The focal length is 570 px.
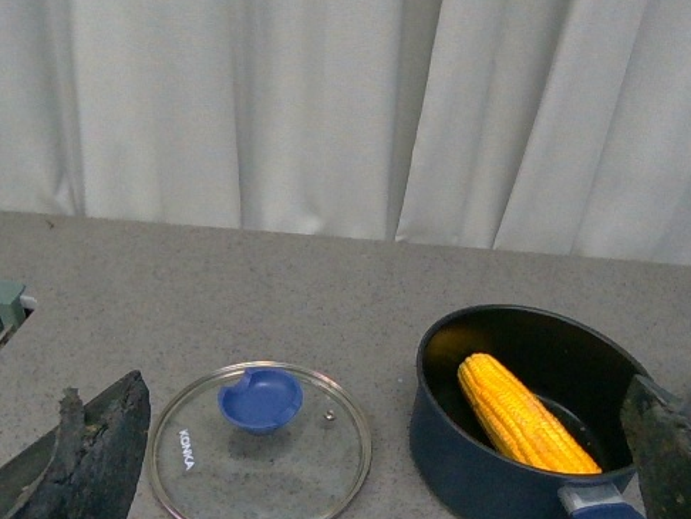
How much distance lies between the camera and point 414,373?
1.708 ft

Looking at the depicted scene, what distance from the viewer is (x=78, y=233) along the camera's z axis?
693mm

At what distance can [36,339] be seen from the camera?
1.728 ft

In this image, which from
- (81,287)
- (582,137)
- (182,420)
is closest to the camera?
(182,420)

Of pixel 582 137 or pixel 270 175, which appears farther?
pixel 270 175

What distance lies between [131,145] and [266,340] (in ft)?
1.025

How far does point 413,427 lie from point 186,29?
18.39 inches

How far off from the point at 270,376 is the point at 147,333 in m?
0.180

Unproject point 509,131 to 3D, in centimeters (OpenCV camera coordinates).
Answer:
(18.9, -14.7, 66.5)

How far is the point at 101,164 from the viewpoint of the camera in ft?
2.288

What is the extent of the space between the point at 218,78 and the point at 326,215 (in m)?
0.205

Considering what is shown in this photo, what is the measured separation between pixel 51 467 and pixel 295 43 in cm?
60.7

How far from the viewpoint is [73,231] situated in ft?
2.294

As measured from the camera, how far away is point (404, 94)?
64.7cm

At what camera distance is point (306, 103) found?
2.134ft

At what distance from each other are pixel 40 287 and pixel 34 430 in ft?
0.688

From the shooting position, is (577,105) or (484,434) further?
(577,105)

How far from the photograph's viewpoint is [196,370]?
0.504 m

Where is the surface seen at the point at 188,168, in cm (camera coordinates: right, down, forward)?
(-19.1, -11.0, 69.1)

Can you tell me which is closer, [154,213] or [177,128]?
[177,128]

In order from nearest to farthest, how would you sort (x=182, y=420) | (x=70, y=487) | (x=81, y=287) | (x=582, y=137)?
(x=70, y=487) → (x=182, y=420) → (x=81, y=287) → (x=582, y=137)

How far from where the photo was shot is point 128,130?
2.202 feet

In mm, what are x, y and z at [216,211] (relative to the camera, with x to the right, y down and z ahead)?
(-164, -61, 720)
